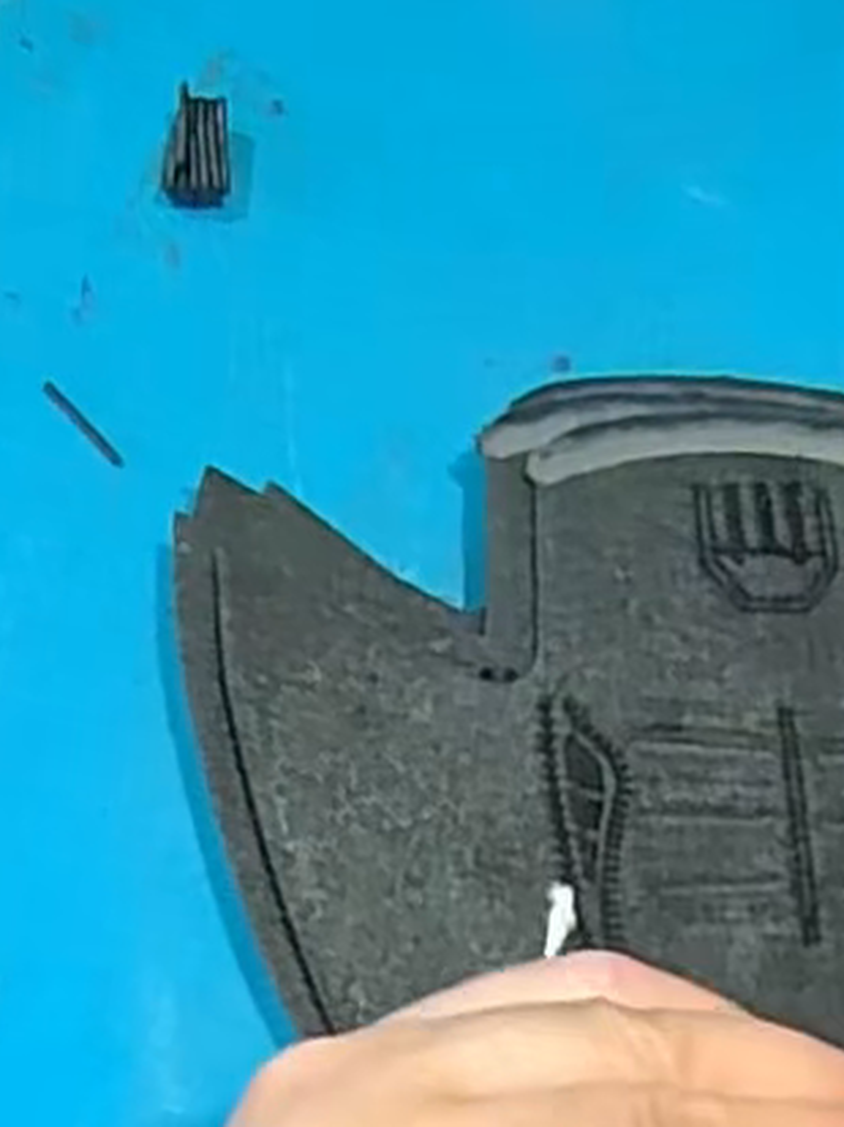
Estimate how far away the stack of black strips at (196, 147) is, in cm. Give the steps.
Edge pixels: (186, 83), (186, 209)
Physical size ≈ 2.7 cm
Size in pixels = 209 - 83 = 126 px
Focal length ≈ 1530 px
Depth = focal length * physical size / size in pixels = 1530 * 2.7 / 126 = 32.8 cm
